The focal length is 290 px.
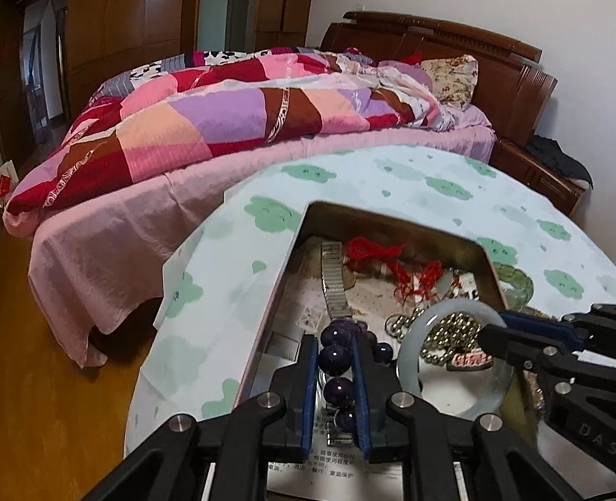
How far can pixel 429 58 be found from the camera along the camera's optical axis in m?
1.44

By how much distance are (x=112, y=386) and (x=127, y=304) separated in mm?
287

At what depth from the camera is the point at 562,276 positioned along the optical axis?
24.9cm

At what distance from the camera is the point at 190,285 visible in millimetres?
201

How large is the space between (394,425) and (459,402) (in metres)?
0.12

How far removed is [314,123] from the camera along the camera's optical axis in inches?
31.78

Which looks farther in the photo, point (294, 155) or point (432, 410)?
point (294, 155)

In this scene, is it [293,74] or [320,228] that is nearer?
[320,228]

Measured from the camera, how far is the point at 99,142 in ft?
1.87

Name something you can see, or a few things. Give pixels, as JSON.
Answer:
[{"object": "purple bead bracelet", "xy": [334, 358]}]

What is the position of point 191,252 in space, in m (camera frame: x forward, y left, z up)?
(0.243, 0.103, -0.001)

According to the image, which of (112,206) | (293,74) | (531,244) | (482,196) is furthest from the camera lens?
(293,74)

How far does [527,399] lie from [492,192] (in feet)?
1.12

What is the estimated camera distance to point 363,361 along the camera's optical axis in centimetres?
9.7

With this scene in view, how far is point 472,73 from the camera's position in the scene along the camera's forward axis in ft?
4.02

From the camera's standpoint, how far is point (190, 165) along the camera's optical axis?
2.125 ft

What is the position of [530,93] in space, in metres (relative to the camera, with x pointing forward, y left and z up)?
(1.037, -1.148, 0.869)

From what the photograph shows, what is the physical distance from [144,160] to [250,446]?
0.69 m
